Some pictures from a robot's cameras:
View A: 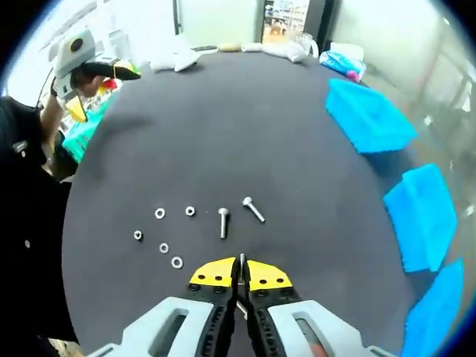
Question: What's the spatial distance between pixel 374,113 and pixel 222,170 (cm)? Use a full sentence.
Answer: The real-world distance between pixel 374,113 and pixel 222,170 is approximately 31.7 centimetres.

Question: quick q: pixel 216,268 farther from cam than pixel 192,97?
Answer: no

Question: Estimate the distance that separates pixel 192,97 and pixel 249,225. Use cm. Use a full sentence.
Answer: The vector from pixel 192,97 to pixel 249,225 has a length of 21.2 centimetres.

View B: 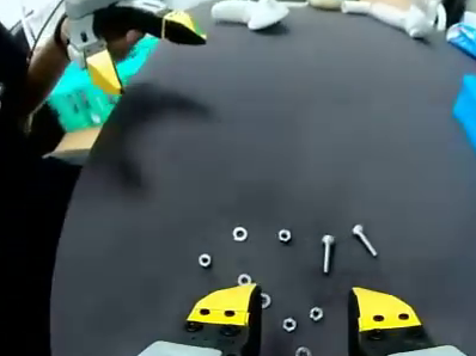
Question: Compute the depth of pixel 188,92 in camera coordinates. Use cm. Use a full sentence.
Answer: Looking through the camera, pixel 188,92 is about 26.9 centimetres away.

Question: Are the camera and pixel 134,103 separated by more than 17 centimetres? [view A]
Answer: yes

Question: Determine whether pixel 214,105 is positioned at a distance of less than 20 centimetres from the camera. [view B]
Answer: no

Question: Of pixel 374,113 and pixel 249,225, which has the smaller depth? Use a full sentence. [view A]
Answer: Pixel 374,113 and pixel 249,225 differ in depth, and the closer of them is pixel 249,225.

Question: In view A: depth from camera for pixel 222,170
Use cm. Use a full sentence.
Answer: The range from the camera to pixel 222,170 is 16.4 centimetres.

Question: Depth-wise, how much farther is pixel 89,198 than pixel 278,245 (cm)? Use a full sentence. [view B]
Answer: Subtracting the depth of pixel 278,245 from that of pixel 89,198 gives 4.0 centimetres.

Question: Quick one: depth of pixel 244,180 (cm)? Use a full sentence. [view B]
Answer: Measured from the camera, pixel 244,180 is 19.7 centimetres away.

